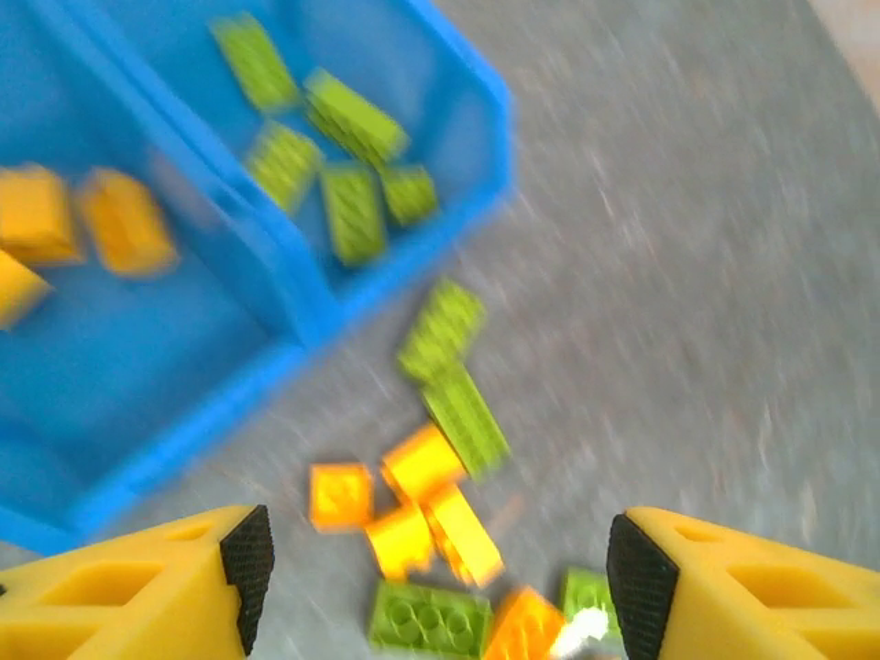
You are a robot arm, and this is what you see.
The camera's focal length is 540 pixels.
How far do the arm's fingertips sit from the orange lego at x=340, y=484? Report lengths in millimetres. 228 millimetres
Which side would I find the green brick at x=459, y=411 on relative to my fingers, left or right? Right
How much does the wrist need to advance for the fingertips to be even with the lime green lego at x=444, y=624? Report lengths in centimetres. 12.8 centimetres
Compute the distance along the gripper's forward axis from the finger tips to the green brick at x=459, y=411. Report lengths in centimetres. 20.6 centimetres
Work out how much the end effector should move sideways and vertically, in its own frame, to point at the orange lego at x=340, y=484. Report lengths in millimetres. 57 millimetres left, 141 millimetres down
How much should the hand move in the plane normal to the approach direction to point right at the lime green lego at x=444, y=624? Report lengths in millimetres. 3 millimetres right, 204 millimetres down
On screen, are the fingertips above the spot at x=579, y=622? Yes
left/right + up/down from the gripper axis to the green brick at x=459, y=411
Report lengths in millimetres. 12 millimetres right, 115 millimetres down
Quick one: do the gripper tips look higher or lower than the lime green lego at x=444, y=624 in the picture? Higher
